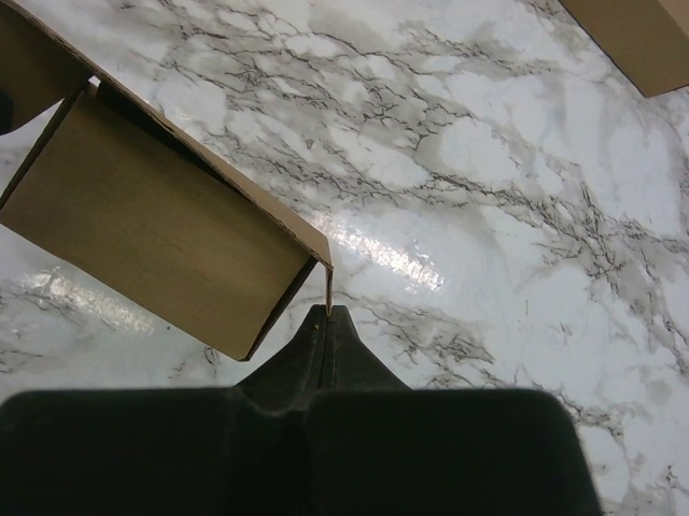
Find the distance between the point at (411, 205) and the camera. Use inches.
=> 11.7 inches
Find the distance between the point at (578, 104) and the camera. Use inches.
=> 12.7 inches
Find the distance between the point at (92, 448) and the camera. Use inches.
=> 1.2 inches
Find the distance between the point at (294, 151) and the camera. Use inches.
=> 10.8 inches
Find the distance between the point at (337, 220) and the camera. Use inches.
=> 11.2 inches
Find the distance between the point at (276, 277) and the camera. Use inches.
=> 6.7 inches
